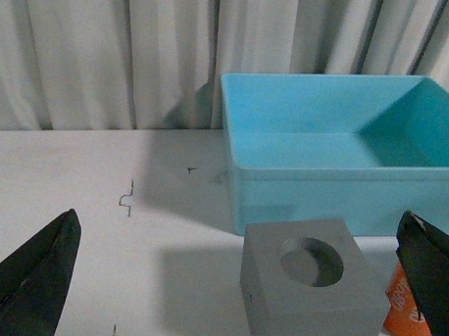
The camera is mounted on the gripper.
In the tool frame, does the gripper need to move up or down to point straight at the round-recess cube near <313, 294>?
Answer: It's down.
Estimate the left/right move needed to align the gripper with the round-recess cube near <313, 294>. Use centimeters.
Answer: Close to 7.4 centimeters to the right.
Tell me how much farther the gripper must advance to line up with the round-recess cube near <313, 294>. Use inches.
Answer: 4.0 inches along the approach axis.
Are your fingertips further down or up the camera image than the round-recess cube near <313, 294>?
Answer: In the camera image, the fingertips appear further up.
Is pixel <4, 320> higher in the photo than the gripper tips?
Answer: No.
